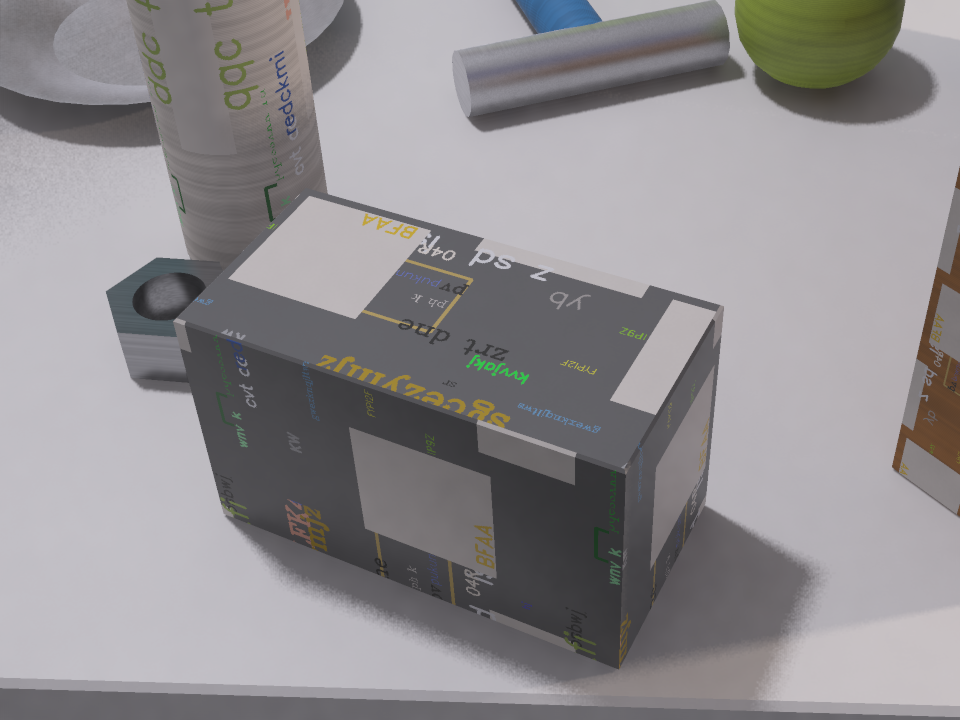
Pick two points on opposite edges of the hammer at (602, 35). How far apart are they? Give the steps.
Actual span ~ 11.2 cm
Edge pixels: (452, 67), (722, 11)
Span in pixels = sqrt((722 - 452)**2 + (67 - 11)**2) = 276 px
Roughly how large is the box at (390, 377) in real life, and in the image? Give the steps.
Actual span ~ 15.3 cm
Edge pixels: (194, 300), (705, 501)
Span in pixels = sqrt((705 - 194)**2 + (501 - 300)**2) = 549 px
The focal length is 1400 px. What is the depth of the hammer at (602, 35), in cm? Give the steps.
Depth = focal length * actual span / span in pixels = 1400 * 11.2 / 276 = 56.8 cm
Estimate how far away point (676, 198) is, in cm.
51.8
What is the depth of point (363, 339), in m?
0.35
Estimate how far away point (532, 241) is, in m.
0.50
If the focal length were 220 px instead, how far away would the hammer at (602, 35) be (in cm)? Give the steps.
Depth = focal length * actual span / span in pixels = 220 * 11.2 / 276 = 8.9 cm
